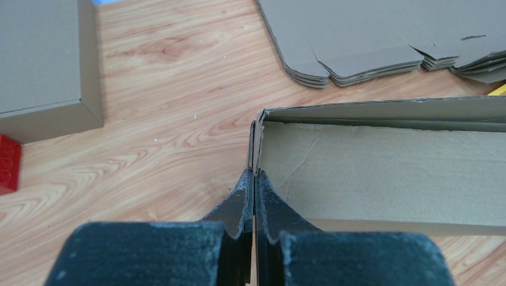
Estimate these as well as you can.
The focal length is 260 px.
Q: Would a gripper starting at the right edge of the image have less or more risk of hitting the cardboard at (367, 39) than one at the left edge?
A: more
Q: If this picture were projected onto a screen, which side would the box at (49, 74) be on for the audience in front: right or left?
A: left
